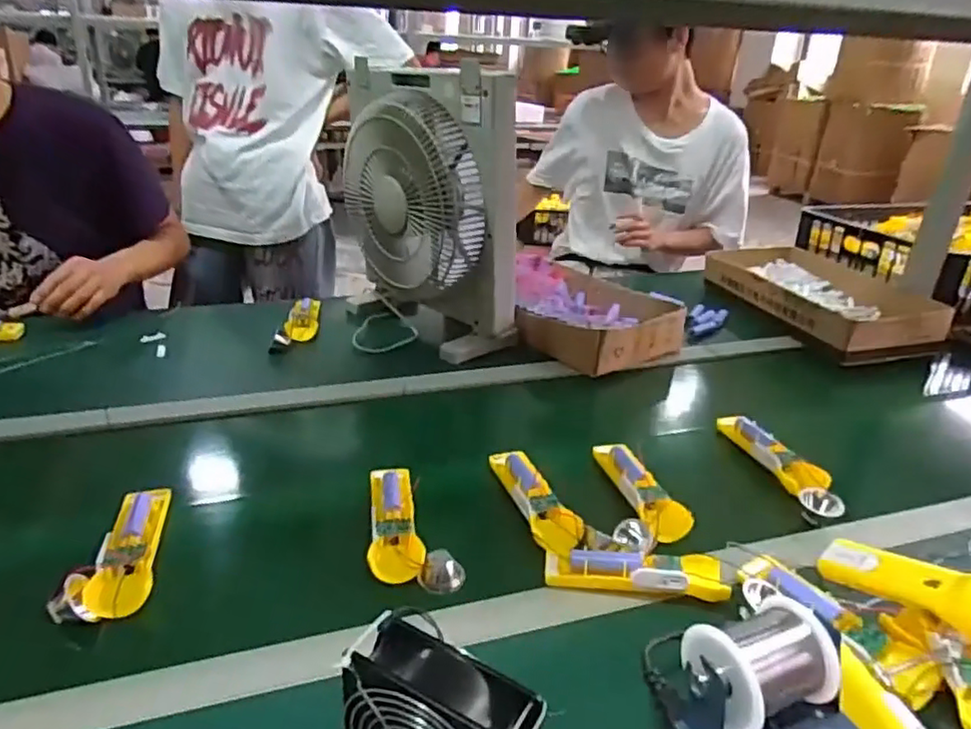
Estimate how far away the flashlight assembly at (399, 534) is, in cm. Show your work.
Edge pixels: (372, 470), (441, 594)
Real size ≈ 14.6 cm
Size in the image = sqrt((441 - 372)^2 + (594 - 470)^2) = 142 px
Focal length ≈ 660 px
Depth = focal length * real size / size in the image = 660 * 14.6 / 142 = 67.9 cm
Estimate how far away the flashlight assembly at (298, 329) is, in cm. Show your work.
Edge pixels: (316, 299), (282, 352)
Real size ≈ 10.6 cm
Size in the image = sqrt((316 - 282)^2 + (352 - 299)^2) = 63 px
Depth = focal length * real size / size in the image = 660 * 10.6 / 63 = 111.0 cm
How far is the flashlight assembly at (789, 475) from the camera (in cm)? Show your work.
Edge pixels: (735, 415), (838, 519)
Real size ≈ 17.7 cm
Size in the image = sqrt((838 - 735)^2 + (519 - 415)^2) = 146 px
Depth = focal length * real size / size in the image = 660 * 17.7 / 146 = 80.0 cm
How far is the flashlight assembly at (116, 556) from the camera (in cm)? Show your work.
Edge pixels: (169, 488), (72, 622)
Real size ≈ 15.6 cm
Size in the image = sqrt((169 - 72)^2 + (622 - 488)^2) = 165 px
Depth = focal length * real size / size in the image = 660 * 15.6 / 165 = 62.4 cm
